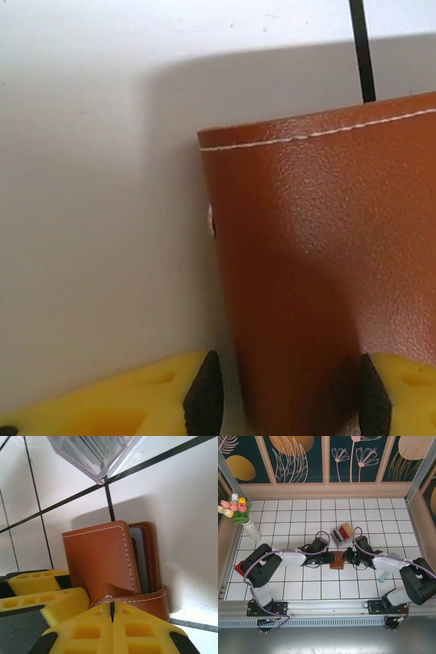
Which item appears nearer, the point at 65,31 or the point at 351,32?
the point at 65,31

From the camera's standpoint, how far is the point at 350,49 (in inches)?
4.05

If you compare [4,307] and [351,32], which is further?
[351,32]

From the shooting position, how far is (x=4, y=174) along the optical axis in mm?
78

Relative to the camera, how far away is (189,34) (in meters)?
0.09

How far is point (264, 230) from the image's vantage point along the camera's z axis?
3.10 inches

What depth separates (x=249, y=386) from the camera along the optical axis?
8.7 centimetres

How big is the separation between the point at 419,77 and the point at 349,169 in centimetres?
4.7

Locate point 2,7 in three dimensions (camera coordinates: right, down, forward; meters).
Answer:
(-0.031, -0.031, 0.076)

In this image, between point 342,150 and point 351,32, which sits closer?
point 342,150

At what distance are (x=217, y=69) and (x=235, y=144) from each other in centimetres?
2.2

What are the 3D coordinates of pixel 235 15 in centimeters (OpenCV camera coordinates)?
(0.3, -3.8, 9.1)

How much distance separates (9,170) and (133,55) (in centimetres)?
2.7

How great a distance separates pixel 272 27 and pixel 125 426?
2.92 inches

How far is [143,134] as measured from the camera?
86mm

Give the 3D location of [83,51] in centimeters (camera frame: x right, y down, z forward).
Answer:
(-2.1, -2.7, 8.1)

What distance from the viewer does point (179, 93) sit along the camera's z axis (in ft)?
0.29

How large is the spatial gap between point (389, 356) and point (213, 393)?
3.2 centimetres

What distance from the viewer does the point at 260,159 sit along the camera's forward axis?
7.6cm

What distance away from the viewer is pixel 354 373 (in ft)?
0.30

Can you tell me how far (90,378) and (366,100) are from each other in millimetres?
78
